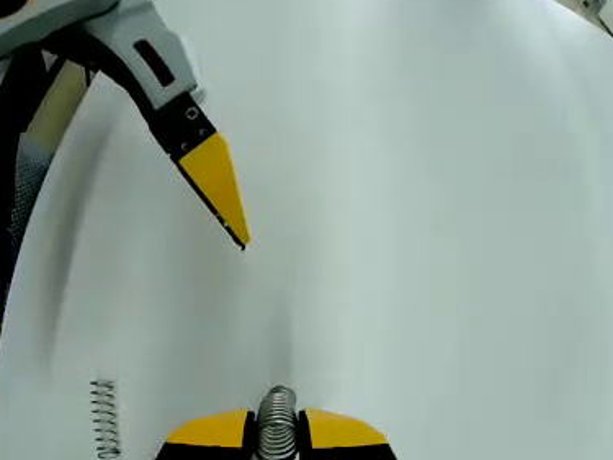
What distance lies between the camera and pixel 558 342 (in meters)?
0.202

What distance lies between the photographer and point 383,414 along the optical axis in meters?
0.183

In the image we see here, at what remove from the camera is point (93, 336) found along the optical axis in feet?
0.619

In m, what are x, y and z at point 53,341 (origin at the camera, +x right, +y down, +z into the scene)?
(-0.175, 0.076, 0.184)

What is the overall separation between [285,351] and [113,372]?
11.2cm

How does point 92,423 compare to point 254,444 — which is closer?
point 254,444

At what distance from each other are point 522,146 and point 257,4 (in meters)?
0.302

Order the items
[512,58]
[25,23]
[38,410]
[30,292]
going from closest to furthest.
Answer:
[25,23] → [38,410] → [30,292] → [512,58]

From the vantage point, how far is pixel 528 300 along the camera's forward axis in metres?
0.213

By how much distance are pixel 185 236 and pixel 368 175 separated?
0.434ft

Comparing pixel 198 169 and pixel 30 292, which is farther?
pixel 30 292

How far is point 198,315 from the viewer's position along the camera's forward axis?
0.654ft

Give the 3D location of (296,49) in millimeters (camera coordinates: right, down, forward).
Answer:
(-6, -165, 287)

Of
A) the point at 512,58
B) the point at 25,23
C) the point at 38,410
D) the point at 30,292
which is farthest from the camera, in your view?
the point at 512,58

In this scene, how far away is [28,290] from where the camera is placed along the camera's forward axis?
0.640ft

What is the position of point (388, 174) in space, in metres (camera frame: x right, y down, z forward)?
(0.059, -0.040, 0.242)

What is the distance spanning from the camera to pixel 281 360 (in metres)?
0.192

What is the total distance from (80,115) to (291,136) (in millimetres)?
196

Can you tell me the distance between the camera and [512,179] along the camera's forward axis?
0.817ft

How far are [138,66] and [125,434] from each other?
0.207 meters

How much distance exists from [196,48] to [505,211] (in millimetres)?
305

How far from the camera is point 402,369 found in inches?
7.63

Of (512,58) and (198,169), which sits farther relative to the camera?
(512,58)
